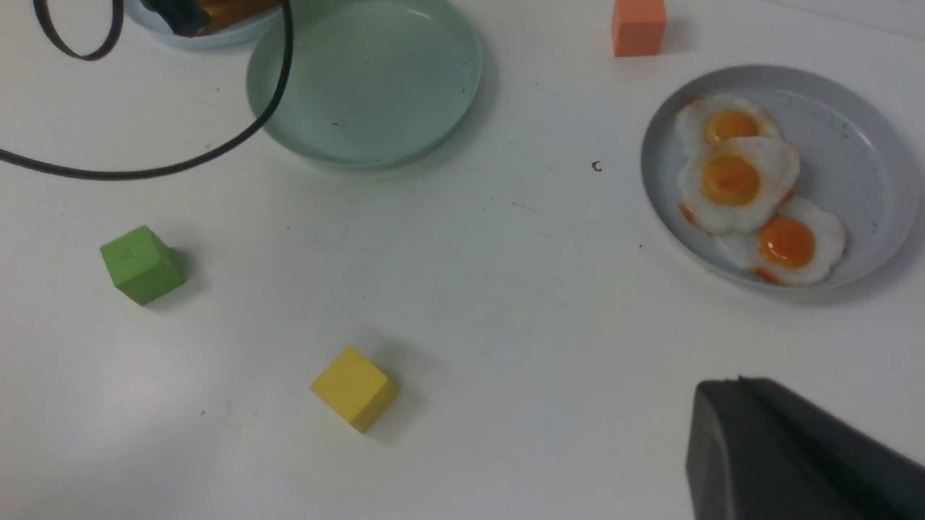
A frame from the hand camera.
I'm about to grab the yellow cube at x=355, y=386. How wide is it? Use a full sentence.
Side to side, the width of the yellow cube at x=355, y=386 is about 4.5 centimetres.
What's the z-distance of the yellow cube at x=355, y=386 from the camera? Use a full sentence.
The yellow cube at x=355, y=386 appears at a camera distance of 39.7 centimetres.
I want to know how far the green cube at x=142, y=264 is from the camera. Use a full sentence.
The depth of the green cube at x=142, y=264 is 43.9 centimetres.
